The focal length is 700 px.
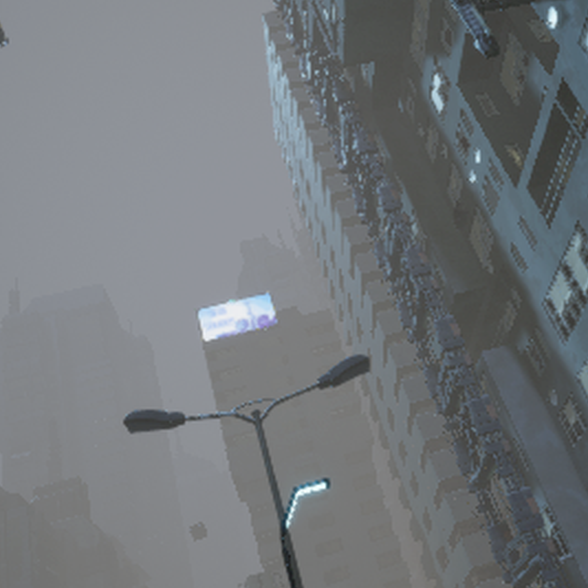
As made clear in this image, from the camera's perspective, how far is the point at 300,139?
7148 cm

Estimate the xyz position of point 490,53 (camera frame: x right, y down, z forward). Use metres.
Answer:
(5.67, -6.75, 20.10)

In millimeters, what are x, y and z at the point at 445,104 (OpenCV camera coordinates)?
(6790, -8164, 30912)

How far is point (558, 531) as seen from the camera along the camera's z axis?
81.3 ft

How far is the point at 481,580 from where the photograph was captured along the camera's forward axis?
43.8 metres

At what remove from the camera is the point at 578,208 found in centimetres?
2137

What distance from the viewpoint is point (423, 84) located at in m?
32.7

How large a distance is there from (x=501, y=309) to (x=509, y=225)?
18.7 ft

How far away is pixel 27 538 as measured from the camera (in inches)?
3031

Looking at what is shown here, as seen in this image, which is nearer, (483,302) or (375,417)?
(483,302)

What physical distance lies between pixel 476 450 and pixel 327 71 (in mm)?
22057

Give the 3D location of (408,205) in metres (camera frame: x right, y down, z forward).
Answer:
(5.73, -4.17, 34.19)

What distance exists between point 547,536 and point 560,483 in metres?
1.99

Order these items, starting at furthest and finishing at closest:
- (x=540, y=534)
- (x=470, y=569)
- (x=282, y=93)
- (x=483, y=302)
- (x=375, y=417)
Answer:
(x=282, y=93) > (x=375, y=417) > (x=470, y=569) > (x=483, y=302) > (x=540, y=534)

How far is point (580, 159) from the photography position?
67.9ft

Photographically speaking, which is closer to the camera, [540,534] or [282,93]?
[540,534]

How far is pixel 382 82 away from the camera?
35.7 metres

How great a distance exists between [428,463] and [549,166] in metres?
29.6

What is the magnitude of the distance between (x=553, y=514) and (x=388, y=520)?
53.9 m

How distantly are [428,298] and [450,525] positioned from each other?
73.8ft

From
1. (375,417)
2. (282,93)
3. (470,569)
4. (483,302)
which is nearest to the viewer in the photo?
(483,302)

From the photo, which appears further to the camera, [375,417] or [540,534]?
[375,417]

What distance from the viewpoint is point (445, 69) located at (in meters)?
29.7
